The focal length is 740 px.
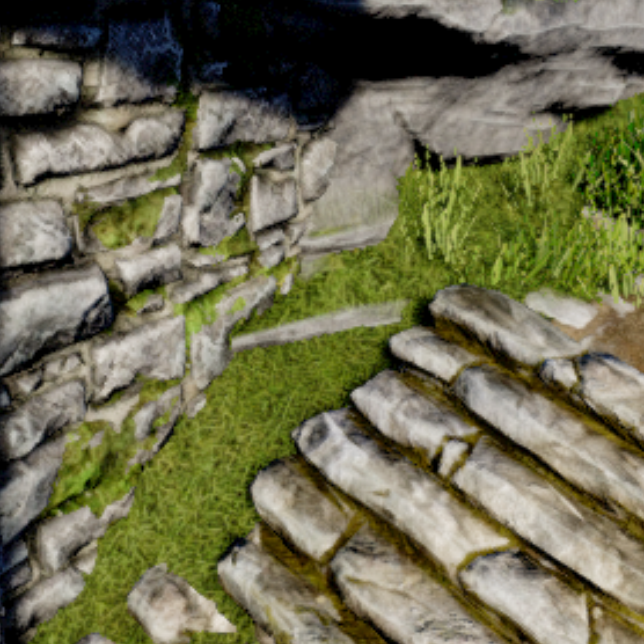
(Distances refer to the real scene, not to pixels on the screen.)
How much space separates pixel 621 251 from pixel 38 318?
3.52 metres

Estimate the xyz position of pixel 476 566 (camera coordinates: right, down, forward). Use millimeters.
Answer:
(726, 1119, 3387)

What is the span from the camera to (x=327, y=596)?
3609mm

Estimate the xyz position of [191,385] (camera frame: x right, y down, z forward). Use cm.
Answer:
(-67, 34, 419)

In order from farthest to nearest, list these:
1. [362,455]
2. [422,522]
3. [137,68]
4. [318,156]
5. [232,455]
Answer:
[318,156] > [232,455] > [362,455] > [422,522] > [137,68]

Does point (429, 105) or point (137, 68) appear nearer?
point (137, 68)

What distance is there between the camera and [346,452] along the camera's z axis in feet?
12.9

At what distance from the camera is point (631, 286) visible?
14.8 feet

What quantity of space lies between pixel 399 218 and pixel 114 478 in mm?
2492

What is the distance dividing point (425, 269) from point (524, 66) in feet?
5.05

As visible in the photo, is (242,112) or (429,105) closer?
(242,112)

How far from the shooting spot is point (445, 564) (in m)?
3.49

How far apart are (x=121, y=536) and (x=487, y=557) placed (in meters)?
1.83

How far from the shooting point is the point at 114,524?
13.0 feet

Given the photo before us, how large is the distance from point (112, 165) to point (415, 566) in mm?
2307

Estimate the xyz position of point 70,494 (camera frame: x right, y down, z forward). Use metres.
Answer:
(-1.12, 0.79, 3.69)

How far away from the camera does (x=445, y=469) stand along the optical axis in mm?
3796

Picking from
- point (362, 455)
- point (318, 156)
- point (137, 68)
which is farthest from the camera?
point (318, 156)

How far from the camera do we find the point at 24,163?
3.08m

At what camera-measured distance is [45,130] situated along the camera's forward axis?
3156 millimetres

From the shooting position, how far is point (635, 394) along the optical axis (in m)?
3.71

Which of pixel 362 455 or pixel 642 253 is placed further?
pixel 642 253

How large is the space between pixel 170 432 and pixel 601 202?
3.52 m
